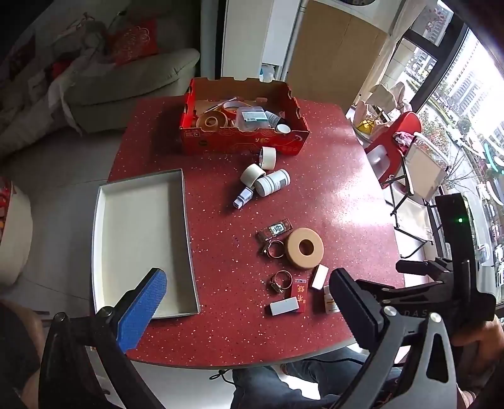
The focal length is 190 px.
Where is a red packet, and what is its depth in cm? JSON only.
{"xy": [300, 284], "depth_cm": 31.3}
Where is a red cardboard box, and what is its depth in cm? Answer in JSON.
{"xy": [205, 92], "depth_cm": 44.0}
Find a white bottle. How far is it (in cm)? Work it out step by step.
Position in the image: (279, 179)
Endpoints: (256, 190), (288, 174)
Span in the image = √((288 − 256)² + (190 − 174)²) = 36 px
True span ≈ 7.0 cm
Distance = focal length × true span / span in the image = 190 × 7.0 / 36 = 36.9 cm
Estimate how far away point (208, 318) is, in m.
0.278
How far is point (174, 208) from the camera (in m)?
0.343
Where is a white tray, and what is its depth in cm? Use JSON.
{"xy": [140, 219], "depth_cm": 32.5}
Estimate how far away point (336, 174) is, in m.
0.424
